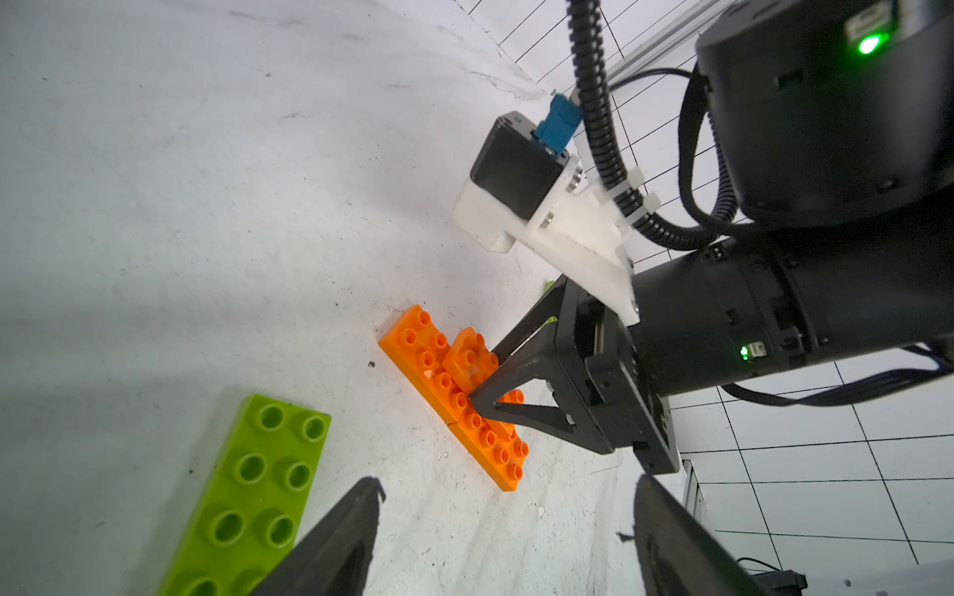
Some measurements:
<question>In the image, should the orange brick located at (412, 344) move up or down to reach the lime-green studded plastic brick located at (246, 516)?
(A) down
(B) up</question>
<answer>(A)</answer>
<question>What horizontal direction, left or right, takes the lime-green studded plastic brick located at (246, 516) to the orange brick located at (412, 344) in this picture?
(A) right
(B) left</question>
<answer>(A)</answer>
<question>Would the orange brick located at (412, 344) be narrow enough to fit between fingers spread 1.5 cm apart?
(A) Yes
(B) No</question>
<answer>(B)</answer>
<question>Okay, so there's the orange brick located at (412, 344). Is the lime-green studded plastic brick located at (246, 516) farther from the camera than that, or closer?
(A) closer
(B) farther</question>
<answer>(A)</answer>
